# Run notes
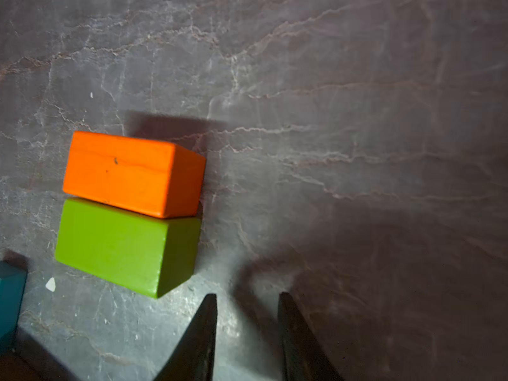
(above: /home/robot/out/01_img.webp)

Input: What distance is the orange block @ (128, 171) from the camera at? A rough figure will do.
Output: approximately 9 centimeters
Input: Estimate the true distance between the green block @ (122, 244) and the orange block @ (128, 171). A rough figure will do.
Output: approximately 3 centimeters
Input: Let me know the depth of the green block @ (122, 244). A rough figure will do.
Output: approximately 9 centimeters
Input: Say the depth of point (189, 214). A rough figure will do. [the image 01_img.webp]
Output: approximately 11 centimeters
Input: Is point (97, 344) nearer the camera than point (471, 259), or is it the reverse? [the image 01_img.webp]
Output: point (471, 259)
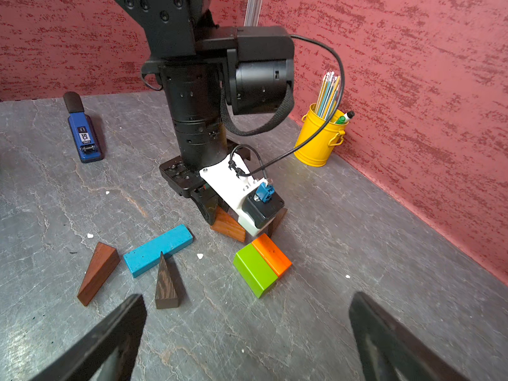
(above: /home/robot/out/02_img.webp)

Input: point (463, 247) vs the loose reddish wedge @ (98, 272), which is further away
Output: point (463, 247)
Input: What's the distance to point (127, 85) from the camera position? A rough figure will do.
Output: approximately 64 centimeters
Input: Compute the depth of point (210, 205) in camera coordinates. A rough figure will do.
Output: approximately 27 centimeters
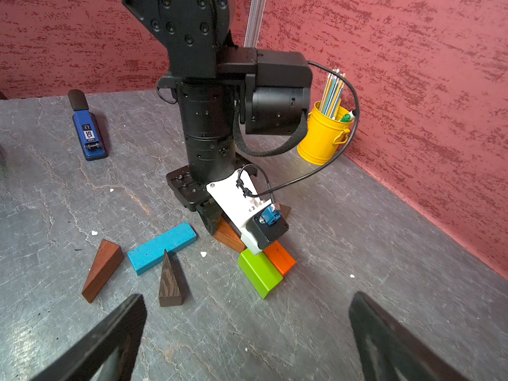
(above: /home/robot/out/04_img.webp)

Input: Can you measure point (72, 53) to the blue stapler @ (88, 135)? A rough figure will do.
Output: approximately 32 centimeters
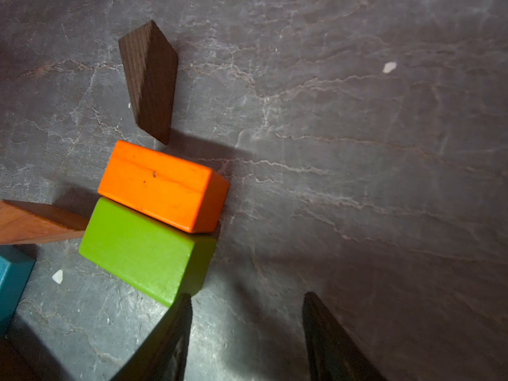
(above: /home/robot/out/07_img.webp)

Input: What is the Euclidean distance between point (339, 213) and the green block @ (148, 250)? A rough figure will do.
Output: approximately 10 centimeters
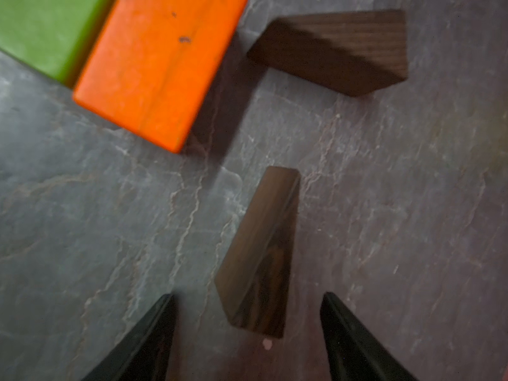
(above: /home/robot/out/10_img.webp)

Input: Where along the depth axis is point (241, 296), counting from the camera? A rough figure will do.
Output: approximately 8 centimeters
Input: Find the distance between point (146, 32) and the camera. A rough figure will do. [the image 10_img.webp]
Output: approximately 6 centimeters
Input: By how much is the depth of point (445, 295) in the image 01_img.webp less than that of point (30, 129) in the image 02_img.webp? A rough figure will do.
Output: 32 centimeters
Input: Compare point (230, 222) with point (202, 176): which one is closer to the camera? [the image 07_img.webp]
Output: point (202, 176)
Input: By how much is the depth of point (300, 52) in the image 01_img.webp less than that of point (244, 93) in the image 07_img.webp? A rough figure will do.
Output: 3 centimeters
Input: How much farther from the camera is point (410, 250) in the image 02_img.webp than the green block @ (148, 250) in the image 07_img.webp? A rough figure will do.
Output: 34 centimeters
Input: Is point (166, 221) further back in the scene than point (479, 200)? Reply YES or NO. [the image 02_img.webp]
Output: NO
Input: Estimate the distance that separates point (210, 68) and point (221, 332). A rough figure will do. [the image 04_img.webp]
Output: approximately 27 centimeters
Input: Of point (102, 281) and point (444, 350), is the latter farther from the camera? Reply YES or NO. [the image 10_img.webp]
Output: YES
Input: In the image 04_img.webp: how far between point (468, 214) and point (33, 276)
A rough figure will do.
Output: approximately 75 centimeters
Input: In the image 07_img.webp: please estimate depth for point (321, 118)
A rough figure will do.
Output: approximately 12 centimeters
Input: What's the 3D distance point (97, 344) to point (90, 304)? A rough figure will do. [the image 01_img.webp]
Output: approximately 2 centimeters
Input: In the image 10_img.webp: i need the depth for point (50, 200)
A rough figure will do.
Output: approximately 8 centimeters
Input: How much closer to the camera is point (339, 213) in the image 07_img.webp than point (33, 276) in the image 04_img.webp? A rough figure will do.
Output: 13 centimeters
